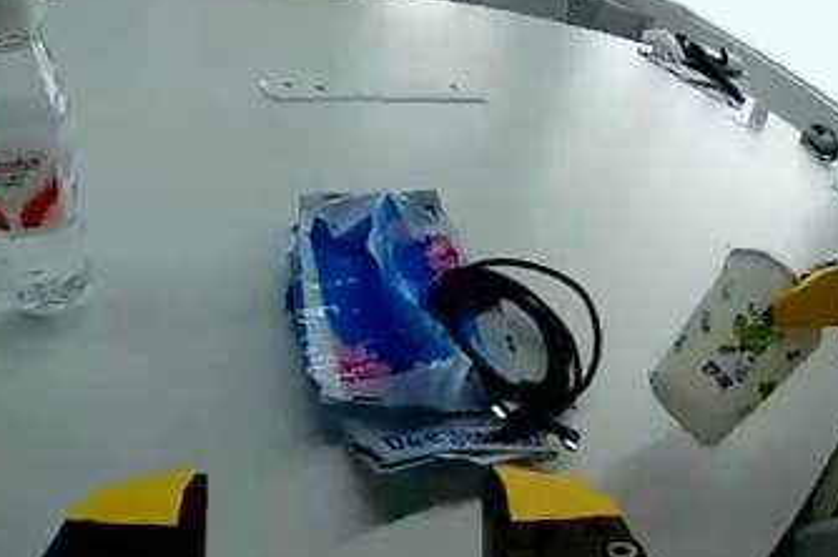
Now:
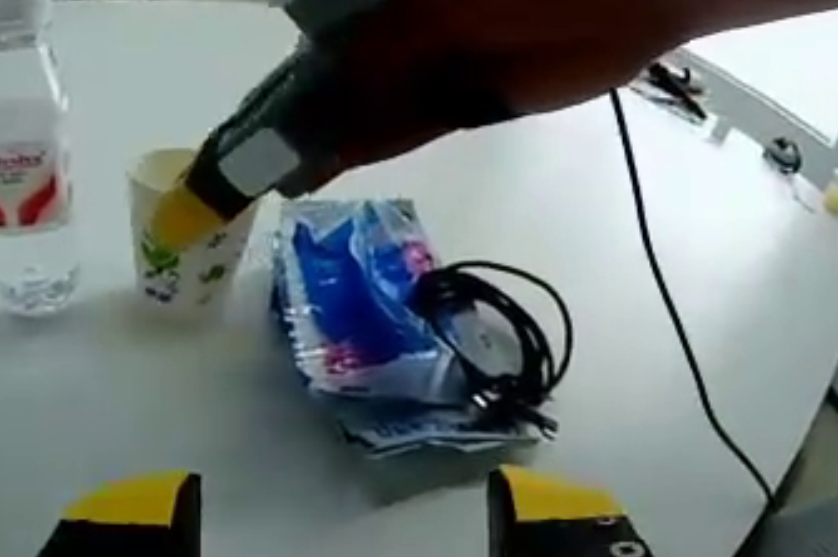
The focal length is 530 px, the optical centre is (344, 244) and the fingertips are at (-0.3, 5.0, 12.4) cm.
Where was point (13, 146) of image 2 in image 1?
[11, 150]
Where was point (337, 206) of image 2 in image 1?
[357, 200]
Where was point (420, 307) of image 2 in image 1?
[439, 309]
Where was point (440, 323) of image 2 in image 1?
[462, 325]
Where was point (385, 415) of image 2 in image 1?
[398, 424]
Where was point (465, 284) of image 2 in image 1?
[490, 282]
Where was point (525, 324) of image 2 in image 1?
[553, 326]
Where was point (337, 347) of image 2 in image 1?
[351, 352]
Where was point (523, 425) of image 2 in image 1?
[543, 435]
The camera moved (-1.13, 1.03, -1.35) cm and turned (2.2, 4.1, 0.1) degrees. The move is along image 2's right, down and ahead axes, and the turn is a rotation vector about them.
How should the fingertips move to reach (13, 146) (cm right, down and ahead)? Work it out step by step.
In image 1: (11, 150)
Lens distortion: noticeable, but triangulation still works here
Corrected for the turn = (11, 150) rotated by (-2.2, -4.1, -0.1) degrees = (-42, 167)
Disparity in x = -42 − 13 = -55 px
Pixels from centre = -42 − 344 = -386 px
Depth = (focal length × move right − pixels from centre × move ahead) ÷ disparity = (530 × (-1.13) − (-386) × (-1.35)) ÷ (-55) = (-598.9 − 521.1) ÷ (-55) = -1120 ÷ (-55) = 20.4 cm
Right of the camera ≈ -15.0 cm
Down from the camera ≈ -4.4 cm
Offset = (right, down, depth) − fingertips = (-15.0, -4.4, 20.4) − (-0.3, 5.0, 12.4) = (-14.7, -9.4, 8.0) cm
Between the fingers? no
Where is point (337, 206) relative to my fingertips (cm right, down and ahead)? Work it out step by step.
In image 1: (357, 200)
Lens distortion: small
Corrected for the turn = (357, 200) rotated by (-2.2, -4.1, -0.1) degrees = (319, 220)
Disparity in x = 319 − 337 = -18 px
Pixels from centre = 319 − 344 = -25 px
Depth = (focal length × move right − pixels from centre × move ahead) ÷ disparity = (530 × (-1.13) − (-25) × (-1.35)) ÷ (-18) = (-598.9 − 33.75) ÷ (-18) = -632.65 ÷ (-18) = 35.1 cm
Right of the camera = (x − centre x) × depth ÷ focal length = (337 − 344) × 35.1 ÷ 530 = -0.5 cm
Down from the camera = (y − centre y) × depth ÷ focal length = (206 − 244) × 35.1 ÷ 530 = -2.5 cm
Offset = (right, down, depth) − fingertips = (-0.5, -2.5, 35.1) − (-0.3, 5.0, 12.4) = (-0.2, -7.5, 22.7) cm
Between the fingers? no
